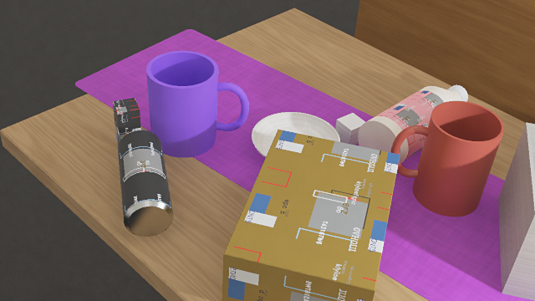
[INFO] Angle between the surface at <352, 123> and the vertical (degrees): 90
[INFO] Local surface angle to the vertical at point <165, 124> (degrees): 1
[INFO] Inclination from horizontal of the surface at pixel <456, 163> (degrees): 90
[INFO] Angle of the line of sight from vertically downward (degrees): 52
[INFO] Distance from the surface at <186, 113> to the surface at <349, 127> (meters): 0.215
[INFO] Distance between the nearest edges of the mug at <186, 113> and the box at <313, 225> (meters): 0.066
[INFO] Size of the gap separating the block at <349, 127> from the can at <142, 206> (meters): 0.232
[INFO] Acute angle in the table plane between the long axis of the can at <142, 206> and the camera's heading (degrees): 15
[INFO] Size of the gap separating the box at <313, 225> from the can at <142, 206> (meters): 0.081
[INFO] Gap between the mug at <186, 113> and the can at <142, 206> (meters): 0.013
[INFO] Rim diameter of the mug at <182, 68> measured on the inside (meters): 0.077
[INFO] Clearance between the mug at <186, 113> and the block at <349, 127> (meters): 0.122
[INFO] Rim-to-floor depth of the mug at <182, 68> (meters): 0.101
